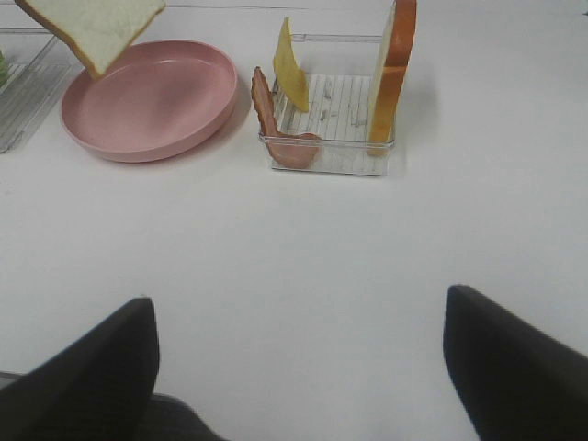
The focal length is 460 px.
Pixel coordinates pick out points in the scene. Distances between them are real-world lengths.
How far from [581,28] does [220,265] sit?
56.9 cm

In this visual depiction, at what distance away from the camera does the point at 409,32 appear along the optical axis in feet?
1.309

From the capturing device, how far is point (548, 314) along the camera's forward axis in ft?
1.205

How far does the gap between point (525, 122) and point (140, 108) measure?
44.2cm

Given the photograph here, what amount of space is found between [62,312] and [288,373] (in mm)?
201

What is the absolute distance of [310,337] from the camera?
367 millimetres

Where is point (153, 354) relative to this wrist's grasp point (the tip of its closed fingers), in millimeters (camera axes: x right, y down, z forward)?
(-35, 7, -5)

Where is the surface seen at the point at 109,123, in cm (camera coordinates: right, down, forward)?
(-21.6, -9.3, 54.1)

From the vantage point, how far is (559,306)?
1.219 ft

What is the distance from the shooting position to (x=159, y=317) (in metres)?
0.387

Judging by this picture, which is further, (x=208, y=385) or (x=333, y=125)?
(x=333, y=125)

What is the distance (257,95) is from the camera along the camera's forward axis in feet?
1.420

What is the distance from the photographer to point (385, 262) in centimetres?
40.7

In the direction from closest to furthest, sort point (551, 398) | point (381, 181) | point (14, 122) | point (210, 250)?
1. point (551, 398)
2. point (210, 250)
3. point (381, 181)
4. point (14, 122)

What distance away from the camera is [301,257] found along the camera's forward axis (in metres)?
0.416

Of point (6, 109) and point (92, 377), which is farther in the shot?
point (6, 109)

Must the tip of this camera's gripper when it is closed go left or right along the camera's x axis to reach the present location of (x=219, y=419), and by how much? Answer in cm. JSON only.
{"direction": "left", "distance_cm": 5.4}

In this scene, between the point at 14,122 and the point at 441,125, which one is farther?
the point at 14,122

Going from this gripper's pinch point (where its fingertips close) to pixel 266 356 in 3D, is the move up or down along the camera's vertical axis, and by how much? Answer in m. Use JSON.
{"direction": "down", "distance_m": 0.089}

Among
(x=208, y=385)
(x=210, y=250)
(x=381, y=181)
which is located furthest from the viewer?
(x=381, y=181)

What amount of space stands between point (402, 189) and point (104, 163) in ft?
1.060

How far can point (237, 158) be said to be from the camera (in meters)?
0.502

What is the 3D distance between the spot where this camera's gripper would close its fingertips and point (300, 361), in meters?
0.252

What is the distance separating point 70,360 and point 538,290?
38.5 cm

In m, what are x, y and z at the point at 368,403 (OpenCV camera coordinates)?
(0.054, 0.144, 0.333)

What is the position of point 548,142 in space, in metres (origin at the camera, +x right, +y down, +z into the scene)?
(0.268, -0.063, 0.487)

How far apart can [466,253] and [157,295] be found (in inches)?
10.76
